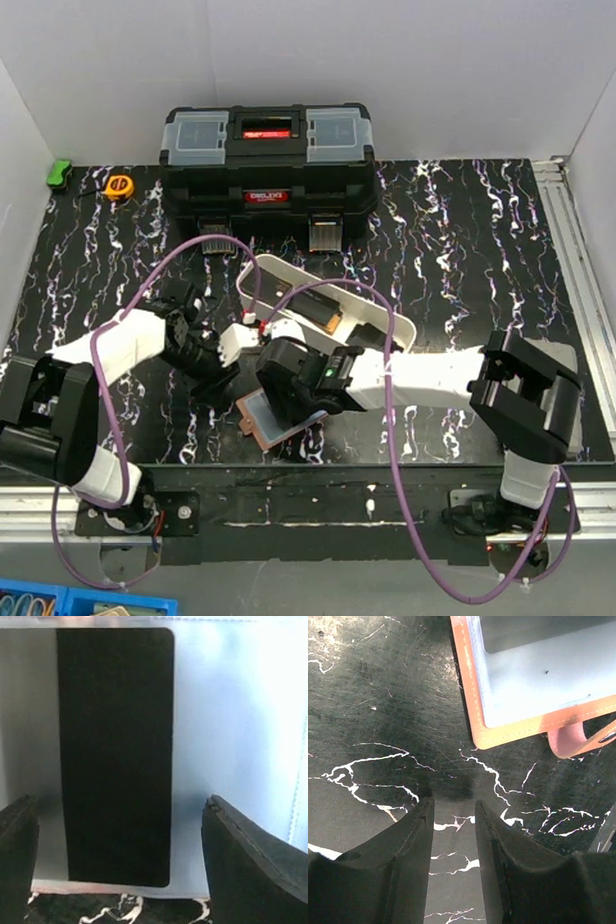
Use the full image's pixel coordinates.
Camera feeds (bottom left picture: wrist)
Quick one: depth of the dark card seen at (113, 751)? around 152mm
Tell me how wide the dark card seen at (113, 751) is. around 36mm
